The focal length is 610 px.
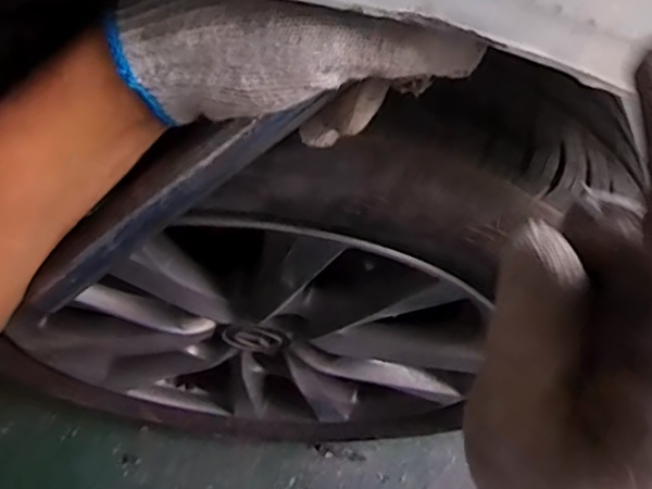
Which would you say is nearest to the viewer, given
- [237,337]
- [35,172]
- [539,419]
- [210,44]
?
[539,419]

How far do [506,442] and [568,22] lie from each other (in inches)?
5.17

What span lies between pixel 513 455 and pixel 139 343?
0.45m

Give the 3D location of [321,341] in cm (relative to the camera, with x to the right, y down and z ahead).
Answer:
(-0.4, 8.4, 52.8)

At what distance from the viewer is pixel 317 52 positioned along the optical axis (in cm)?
20.3

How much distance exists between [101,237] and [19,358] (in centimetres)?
39.9

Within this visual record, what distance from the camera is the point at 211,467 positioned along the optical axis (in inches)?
31.63

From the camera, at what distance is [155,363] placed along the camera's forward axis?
2.047 ft

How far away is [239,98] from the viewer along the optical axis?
21.7 centimetres

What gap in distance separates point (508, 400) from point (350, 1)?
132 millimetres

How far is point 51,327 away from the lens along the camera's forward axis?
1.853 ft

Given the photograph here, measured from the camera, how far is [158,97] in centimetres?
22.6

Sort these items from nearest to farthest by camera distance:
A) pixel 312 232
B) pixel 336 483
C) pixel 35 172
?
pixel 35 172, pixel 312 232, pixel 336 483

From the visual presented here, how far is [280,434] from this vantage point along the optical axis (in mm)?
762

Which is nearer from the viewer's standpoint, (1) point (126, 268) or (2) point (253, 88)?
(2) point (253, 88)

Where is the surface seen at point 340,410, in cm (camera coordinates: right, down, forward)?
(1.7, 19.0, 70.0)

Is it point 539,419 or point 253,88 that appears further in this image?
point 253,88

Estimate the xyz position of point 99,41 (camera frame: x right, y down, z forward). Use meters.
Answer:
(-0.081, -0.073, 0.219)

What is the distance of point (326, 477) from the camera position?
31.47 inches

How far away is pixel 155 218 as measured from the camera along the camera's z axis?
0.28 metres

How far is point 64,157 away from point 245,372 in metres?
0.40

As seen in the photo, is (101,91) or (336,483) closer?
(101,91)

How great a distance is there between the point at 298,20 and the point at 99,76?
77mm
